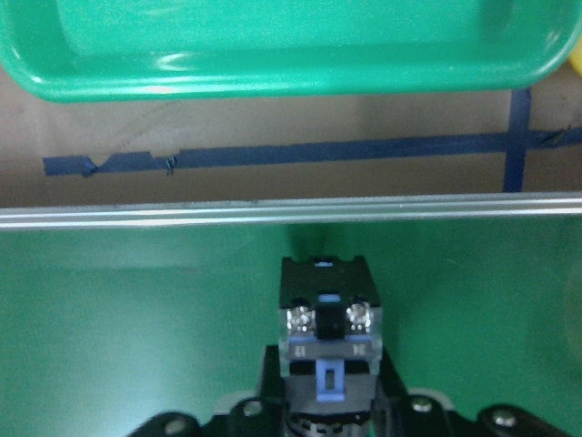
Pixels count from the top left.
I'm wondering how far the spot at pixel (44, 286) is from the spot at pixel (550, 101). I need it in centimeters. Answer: Around 24.8 centimeters, point to point.
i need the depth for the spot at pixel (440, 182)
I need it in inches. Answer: Looks like 8.8 inches.
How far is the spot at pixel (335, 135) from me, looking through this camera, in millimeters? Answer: 218 millimeters.
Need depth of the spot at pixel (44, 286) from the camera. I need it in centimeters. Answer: That's 17.3 centimeters.
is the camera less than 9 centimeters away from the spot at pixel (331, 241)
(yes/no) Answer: no
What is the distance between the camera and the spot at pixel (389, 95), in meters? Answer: I'd estimate 0.211 meters.
